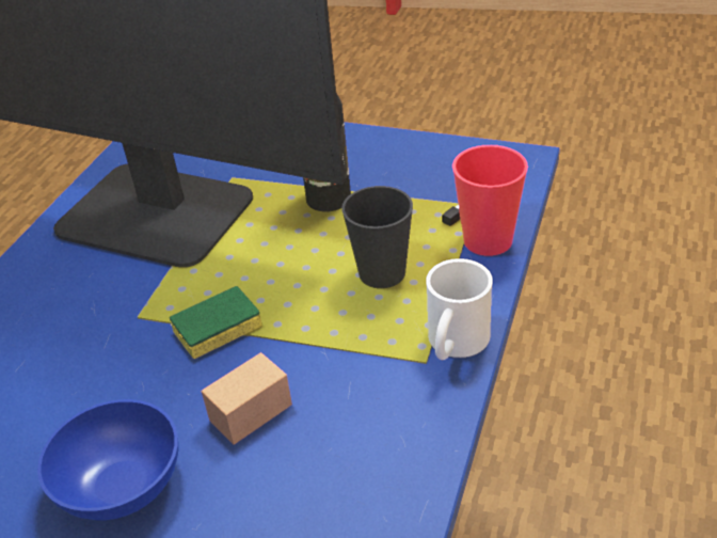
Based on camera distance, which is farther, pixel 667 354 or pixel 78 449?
pixel 667 354

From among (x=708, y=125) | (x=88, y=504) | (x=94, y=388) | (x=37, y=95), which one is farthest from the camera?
(x=708, y=125)

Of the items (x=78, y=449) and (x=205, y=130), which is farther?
(x=205, y=130)

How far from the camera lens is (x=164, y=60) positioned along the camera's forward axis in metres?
0.995

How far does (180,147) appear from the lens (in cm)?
107.3

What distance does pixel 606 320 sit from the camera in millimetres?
1988

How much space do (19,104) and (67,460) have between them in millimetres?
507

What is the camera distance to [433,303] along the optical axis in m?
0.911

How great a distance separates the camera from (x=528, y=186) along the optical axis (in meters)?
1.171

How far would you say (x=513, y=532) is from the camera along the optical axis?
1599mm

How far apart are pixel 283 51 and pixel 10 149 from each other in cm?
205.6

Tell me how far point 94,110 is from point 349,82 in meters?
1.880

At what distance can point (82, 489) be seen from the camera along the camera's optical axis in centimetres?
84.5

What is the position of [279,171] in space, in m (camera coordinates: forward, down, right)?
(1.033, -0.113, -0.092)

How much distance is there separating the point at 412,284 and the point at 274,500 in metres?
0.319

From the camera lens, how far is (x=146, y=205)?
46.34 inches

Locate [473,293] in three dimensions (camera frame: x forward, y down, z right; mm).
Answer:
(961, 26, 124)

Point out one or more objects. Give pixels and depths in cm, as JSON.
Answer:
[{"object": "cup", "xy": [489, 203], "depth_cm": 100.2}, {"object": "monitor", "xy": [153, 101], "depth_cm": 104.3}, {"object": "bowl", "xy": [109, 459], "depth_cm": 87.1}, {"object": "mug", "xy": [459, 316], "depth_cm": 90.3}]
